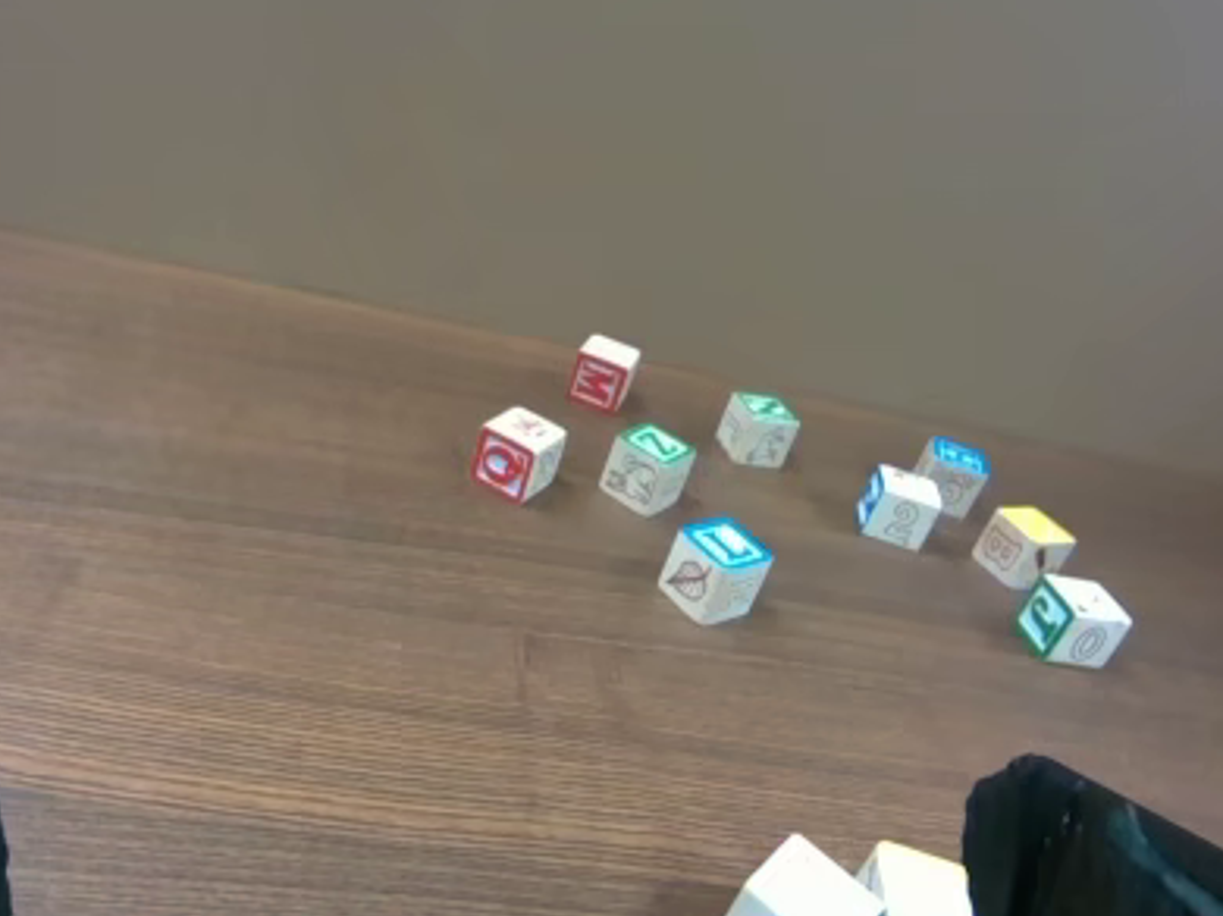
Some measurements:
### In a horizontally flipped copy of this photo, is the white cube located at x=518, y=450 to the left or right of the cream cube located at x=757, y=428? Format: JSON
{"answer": "right"}

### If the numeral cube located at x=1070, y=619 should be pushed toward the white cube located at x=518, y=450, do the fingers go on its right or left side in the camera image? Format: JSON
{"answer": "right"}

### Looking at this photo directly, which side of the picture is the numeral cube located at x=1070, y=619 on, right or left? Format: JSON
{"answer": "right"}

